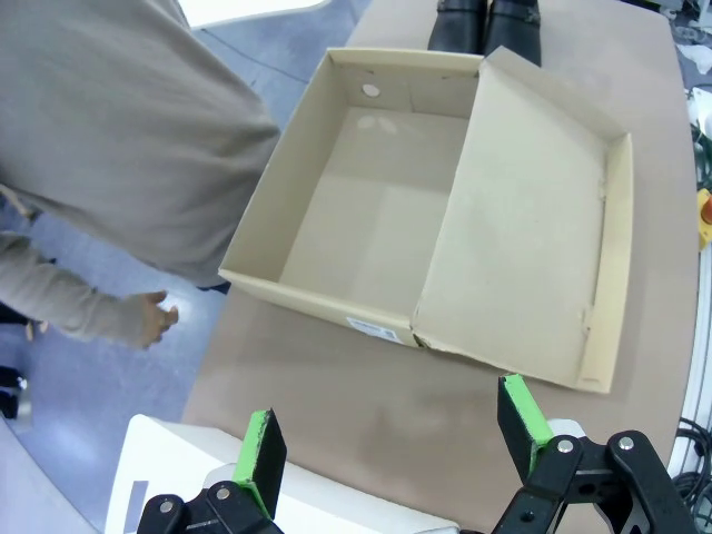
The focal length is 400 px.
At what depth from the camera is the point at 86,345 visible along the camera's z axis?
1.903m

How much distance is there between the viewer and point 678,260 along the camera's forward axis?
0.394m

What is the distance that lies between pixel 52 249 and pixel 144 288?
3.718 ft

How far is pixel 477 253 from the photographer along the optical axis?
364mm

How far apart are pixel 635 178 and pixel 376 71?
0.381 meters

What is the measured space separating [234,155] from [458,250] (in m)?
0.381

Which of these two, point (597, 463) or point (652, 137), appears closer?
point (597, 463)

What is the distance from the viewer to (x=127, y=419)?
168.5 centimetres

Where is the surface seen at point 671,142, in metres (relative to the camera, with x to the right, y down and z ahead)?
(0.457, -0.190, 0.438)

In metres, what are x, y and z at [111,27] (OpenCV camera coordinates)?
(-0.290, -0.292, 0.353)

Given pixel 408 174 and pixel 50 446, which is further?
pixel 50 446

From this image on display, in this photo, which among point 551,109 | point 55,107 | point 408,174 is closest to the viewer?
point 55,107

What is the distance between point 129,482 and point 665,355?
0.618 metres

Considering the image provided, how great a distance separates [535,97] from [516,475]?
1.412ft

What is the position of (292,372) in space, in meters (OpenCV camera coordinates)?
(-0.079, 0.121, 0.484)

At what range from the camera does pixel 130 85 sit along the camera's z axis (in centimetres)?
39.9

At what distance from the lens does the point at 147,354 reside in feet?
5.746

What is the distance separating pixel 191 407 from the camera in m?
0.505

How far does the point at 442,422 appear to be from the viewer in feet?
1.373

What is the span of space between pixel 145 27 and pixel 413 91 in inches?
14.58

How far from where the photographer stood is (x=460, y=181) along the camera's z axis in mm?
372

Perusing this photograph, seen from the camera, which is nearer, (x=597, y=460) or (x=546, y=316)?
(x=597, y=460)

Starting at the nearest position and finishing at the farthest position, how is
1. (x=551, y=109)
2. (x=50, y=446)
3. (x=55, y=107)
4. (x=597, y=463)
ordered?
1. (x=597, y=463)
2. (x=55, y=107)
3. (x=551, y=109)
4. (x=50, y=446)
